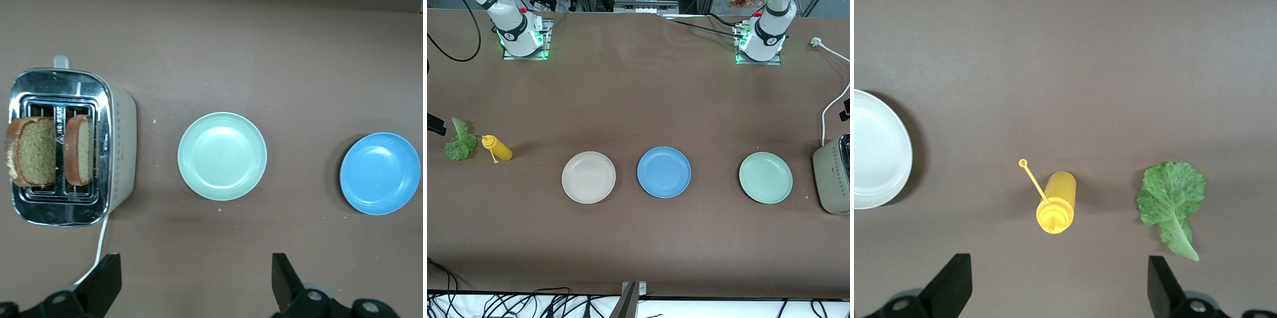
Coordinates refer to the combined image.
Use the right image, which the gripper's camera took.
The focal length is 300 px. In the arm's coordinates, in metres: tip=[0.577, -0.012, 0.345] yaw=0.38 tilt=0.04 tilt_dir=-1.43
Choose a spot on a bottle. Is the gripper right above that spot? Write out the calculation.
Bottle: pixel (1056, 203)
Where the gripper would land: (1075, 156)
Error right in the image ≈ -0.021 m
Error up in the image ≈ -0.035 m
Image right, in the arm's axes = (cos(yaw), sin(yaw)) = (cos(0.38), sin(0.38)) = (0.929, 0.371)
Image up, in the arm's axes = (-sin(yaw), cos(yaw)) = (-0.371, 0.929)
Move = error right × image right + error up × image up = -0.021 × (0.929, 0.371) + (-0.035) × (-0.371, 0.929) = (-0.007, -0.040) m
Goal = tip + move = (0.577, -0.012) + (-0.007, -0.040) = (0.570, -0.052) m
Distance to move = √((-0.007)² + (-0.040)²) = 0.041 m
Lined up (within 0.02 m)? 0.041 ≥ 0.02, so no
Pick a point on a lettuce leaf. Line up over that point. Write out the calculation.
Lettuce leaf: pixel (1171, 203)
Where the gripper would land: (1075, 156)
Error right in the image ≈ 0.158 m
Error up in the image ≈ -0.077 m
Image right, in the arm's axes = (cos(yaw), sin(yaw)) = (cos(0.38), sin(0.38)) = (0.929, 0.371)
Image up, in the arm's axes = (-sin(yaw), cos(yaw)) = (-0.371, 0.929)
Move = error right × image right + error up × image up = 0.158 × (0.929, 0.371) + (-0.077) × (-0.371, 0.929) = (0.175, -0.013) m
Goal = tip + move = (0.577, -0.012) + (0.175, -0.013) = (0.752, -0.025) m
Distance to move = √(0.175² + (-0.013)²) = 0.175 m
Lined up before moving (within 0.02 m)? 0.175 ≥ 0.02, so no
